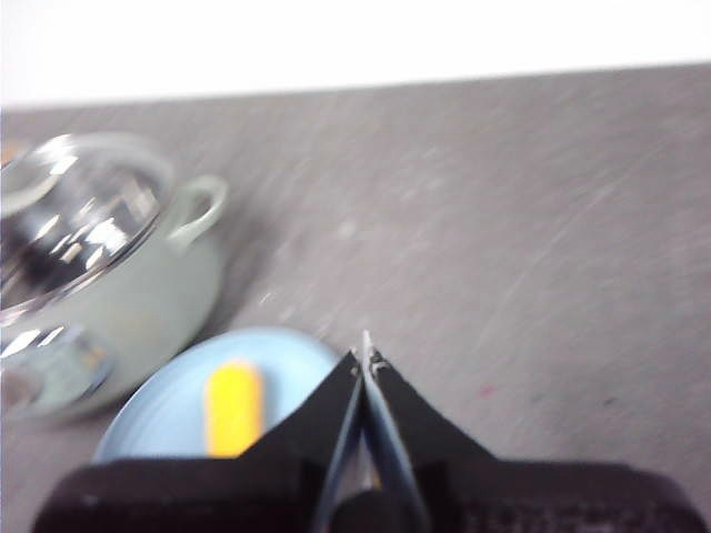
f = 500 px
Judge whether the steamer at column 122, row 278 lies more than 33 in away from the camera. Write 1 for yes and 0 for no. 0
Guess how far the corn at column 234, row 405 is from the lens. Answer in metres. 0.38 m
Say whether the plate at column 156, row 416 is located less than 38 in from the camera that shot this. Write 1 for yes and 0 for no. 1
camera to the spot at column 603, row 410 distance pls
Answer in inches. 14 in
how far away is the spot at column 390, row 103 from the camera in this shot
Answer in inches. 29 in
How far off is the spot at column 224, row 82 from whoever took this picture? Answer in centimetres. 83 cm
